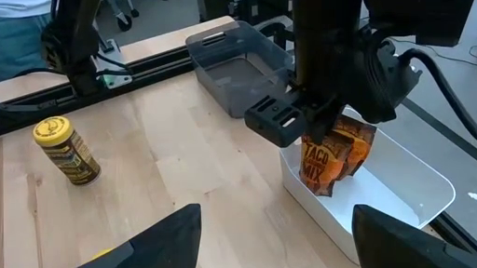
**In the camera's view, should the gripper head left or right to get from the orange-brown foil packet seen at (333, 160) to the yellow-lidded jar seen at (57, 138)?**
left

**Turning the photo 90 degrees so its left edge becomes the bottom, would the yellow-lidded jar be above or below the gripper?**
below

**The orange-brown foil packet seen at (333, 160) would linger in the frame longest under a pan in which direction, left or right?**
right

